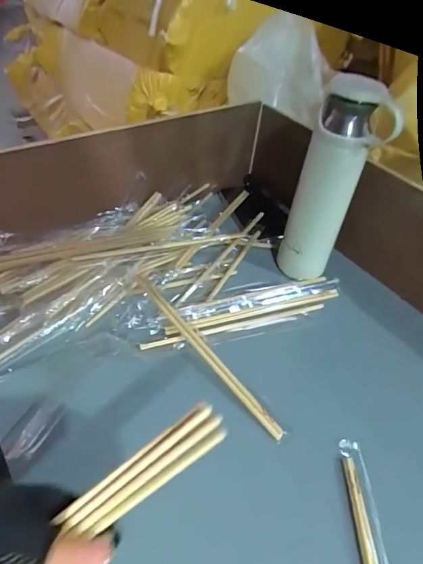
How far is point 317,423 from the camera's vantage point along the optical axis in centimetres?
38.3

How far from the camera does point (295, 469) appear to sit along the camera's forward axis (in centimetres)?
36.8

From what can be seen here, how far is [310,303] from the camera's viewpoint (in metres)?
0.504

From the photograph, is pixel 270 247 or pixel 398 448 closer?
pixel 398 448

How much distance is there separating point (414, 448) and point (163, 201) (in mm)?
434

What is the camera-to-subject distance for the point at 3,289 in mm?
451

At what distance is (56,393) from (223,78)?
98.6 centimetres

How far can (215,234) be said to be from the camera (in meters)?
0.553

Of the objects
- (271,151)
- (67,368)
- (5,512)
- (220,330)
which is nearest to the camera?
(5,512)

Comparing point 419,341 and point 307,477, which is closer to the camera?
point 307,477

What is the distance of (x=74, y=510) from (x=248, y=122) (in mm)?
555

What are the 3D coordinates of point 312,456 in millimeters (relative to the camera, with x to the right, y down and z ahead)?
(96, 166, 370)

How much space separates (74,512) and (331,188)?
0.394 meters

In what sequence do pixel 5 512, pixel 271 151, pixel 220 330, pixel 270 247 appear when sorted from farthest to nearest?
pixel 271 151 → pixel 270 247 → pixel 220 330 → pixel 5 512

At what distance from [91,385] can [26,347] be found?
83 millimetres

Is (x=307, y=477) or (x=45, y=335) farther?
(x=45, y=335)

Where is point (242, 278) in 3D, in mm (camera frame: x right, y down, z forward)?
(42, -4, 525)

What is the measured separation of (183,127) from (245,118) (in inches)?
4.58

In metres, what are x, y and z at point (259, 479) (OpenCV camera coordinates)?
(0.046, 0.186, 0.368)

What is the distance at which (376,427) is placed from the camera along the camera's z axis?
1.265ft

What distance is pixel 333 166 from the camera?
431 mm

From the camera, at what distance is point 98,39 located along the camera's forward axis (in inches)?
48.47

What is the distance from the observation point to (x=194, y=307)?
47.0cm
